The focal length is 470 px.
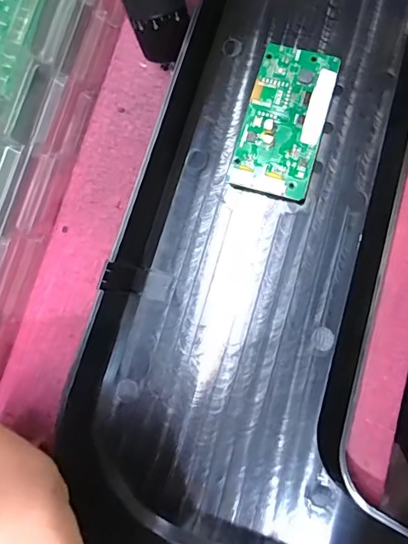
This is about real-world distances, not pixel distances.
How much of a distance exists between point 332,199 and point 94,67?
0.181m

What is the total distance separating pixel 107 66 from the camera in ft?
1.011

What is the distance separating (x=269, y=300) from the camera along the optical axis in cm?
27.6

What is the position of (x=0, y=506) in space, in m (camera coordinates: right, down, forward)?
(-0.066, 0.075, 0.183)

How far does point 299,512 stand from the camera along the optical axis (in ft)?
0.880

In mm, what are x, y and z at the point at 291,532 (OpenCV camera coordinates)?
(48, 131, 269)

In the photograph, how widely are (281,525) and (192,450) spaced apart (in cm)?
5.9

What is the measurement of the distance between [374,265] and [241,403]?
0.353 ft

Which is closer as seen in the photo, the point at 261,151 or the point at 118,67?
the point at 261,151

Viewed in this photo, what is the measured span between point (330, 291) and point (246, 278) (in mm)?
49

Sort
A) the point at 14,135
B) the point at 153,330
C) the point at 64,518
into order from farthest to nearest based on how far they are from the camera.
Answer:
1. the point at 153,330
2. the point at 14,135
3. the point at 64,518

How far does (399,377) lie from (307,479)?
0.237 feet

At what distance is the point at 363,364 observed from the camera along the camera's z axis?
10.55 inches

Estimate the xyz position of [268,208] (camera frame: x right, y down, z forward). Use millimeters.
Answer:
(41, -40, 279)

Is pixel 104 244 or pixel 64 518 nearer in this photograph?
pixel 64 518

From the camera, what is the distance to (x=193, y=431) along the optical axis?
0.279 meters

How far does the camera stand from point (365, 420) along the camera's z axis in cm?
26.7

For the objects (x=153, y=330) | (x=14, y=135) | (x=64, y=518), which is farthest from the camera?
(x=153, y=330)

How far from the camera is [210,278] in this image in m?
0.283

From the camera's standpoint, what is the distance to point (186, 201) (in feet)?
0.944

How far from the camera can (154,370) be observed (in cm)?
28.6

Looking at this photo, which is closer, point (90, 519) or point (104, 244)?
point (90, 519)

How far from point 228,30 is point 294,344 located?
20.4 cm
